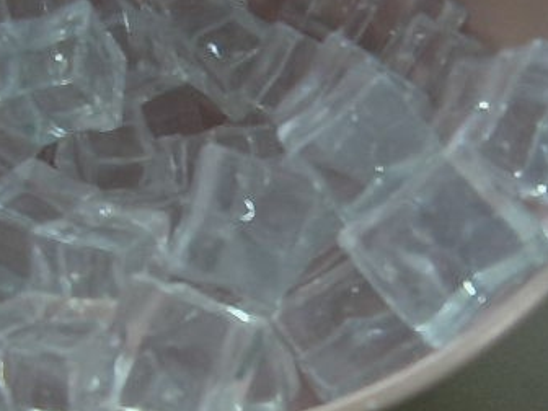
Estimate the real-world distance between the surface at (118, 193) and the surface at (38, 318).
5.2 cm
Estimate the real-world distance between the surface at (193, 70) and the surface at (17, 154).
4.8 cm
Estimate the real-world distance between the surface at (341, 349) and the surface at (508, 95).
4.9 cm
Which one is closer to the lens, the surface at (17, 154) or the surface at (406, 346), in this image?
The surface at (406, 346)
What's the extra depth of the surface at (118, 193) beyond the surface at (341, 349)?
4.1 cm
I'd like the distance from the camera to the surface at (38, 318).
12.1 cm
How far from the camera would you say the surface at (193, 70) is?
19.0 cm
